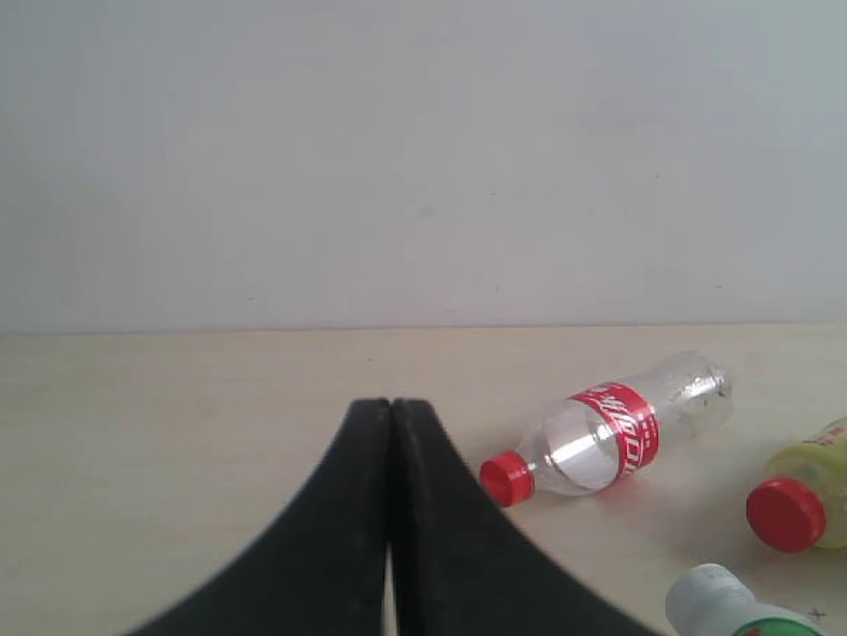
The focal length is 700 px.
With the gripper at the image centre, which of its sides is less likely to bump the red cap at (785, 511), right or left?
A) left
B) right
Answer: A) left
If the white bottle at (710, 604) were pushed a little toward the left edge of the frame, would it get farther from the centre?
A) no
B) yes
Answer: A) no
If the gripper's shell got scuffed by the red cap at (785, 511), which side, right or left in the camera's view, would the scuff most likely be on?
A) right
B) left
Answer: A) right
